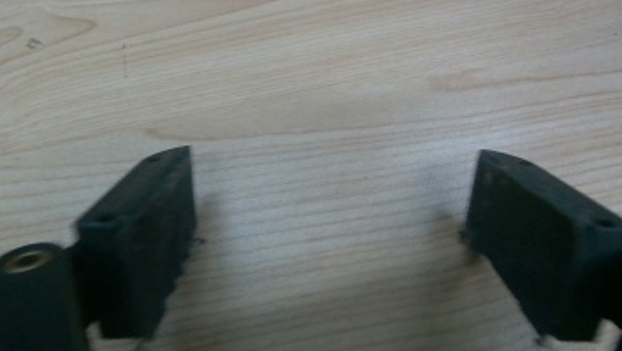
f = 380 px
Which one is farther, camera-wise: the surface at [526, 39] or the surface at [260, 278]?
surface at [526, 39]
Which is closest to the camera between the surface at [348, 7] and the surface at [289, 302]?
surface at [289, 302]
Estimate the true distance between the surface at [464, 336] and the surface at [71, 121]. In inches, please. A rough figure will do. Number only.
5
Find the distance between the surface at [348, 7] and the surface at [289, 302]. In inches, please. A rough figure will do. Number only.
4
